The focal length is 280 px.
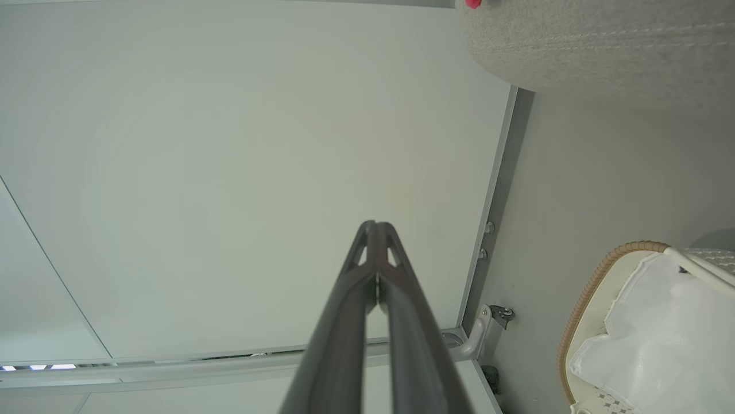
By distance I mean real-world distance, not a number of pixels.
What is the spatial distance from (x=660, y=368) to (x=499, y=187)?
56.1 cm

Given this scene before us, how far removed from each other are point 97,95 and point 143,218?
0.29 meters

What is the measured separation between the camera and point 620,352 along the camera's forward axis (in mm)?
393

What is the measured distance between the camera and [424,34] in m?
0.58

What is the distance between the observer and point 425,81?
62.0 cm

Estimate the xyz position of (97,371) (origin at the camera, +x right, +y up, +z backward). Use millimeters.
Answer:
(-850, -448, -831)

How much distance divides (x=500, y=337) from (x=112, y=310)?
1.22 meters

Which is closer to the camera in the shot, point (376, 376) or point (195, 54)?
point (195, 54)

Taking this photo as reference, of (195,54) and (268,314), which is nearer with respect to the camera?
(195,54)

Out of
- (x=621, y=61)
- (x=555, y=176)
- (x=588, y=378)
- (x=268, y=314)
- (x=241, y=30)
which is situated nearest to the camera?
(x=621, y=61)

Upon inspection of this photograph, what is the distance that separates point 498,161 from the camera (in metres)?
0.72

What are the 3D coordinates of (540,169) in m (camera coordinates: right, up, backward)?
(0.437, 0.149, -0.701)

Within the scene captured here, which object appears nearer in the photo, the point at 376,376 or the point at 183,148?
the point at 183,148

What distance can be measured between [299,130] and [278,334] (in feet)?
2.19

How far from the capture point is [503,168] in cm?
79.4

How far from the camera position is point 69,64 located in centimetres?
53.0

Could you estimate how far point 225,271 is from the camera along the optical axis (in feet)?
2.62

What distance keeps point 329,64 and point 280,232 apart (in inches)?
16.79

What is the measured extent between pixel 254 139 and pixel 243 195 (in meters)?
0.14

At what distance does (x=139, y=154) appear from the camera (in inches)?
24.74

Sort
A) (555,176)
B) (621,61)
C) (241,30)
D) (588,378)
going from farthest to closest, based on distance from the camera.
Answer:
(555,176), (241,30), (588,378), (621,61)

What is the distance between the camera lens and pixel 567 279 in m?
0.62

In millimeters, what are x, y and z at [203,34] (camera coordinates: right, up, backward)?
(-329, 387, -541)
